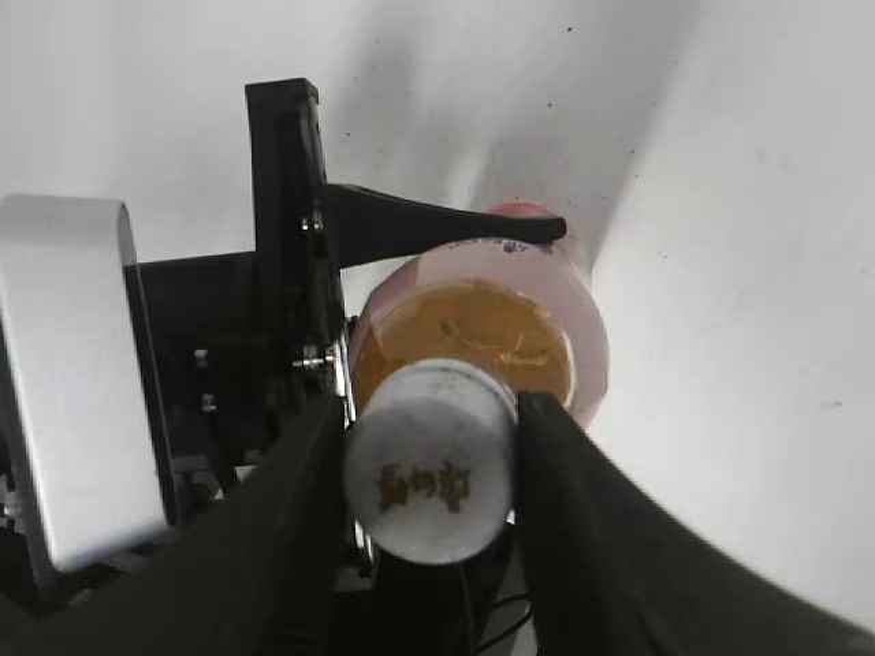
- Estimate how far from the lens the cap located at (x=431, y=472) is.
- Estimated at 3.9 inches.
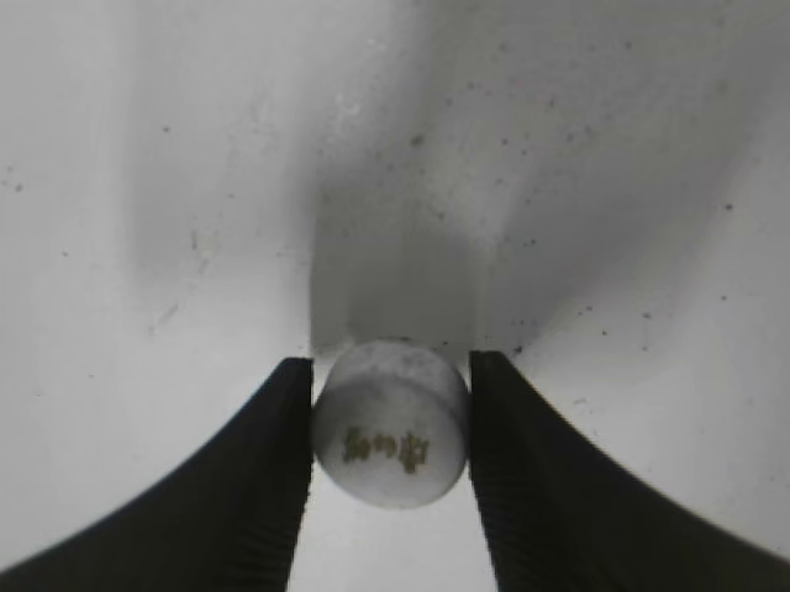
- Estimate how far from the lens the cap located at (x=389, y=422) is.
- Estimated at 4.1 inches.
